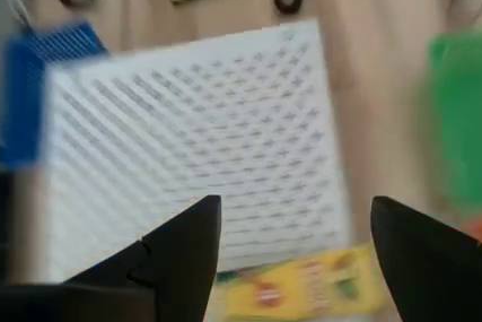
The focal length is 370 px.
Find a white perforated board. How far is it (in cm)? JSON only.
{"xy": [183, 136], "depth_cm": 26.3}
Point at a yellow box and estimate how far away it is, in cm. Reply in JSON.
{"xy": [303, 288], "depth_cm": 20.7}
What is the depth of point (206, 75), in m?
0.269
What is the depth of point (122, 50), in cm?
45.3
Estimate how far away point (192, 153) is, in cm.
25.9
